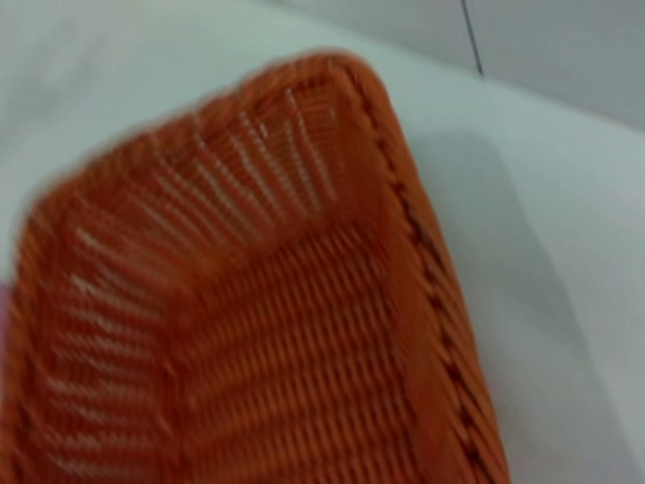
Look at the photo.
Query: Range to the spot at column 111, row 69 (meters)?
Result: 0.503 meters
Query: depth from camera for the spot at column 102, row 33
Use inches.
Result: 21.0 inches
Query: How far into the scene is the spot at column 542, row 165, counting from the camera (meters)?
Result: 0.323 meters
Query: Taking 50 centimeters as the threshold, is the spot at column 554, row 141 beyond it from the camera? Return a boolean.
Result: false
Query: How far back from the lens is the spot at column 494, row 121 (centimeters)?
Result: 34.7 centimeters
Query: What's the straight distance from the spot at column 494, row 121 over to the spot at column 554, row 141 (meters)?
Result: 0.036 meters
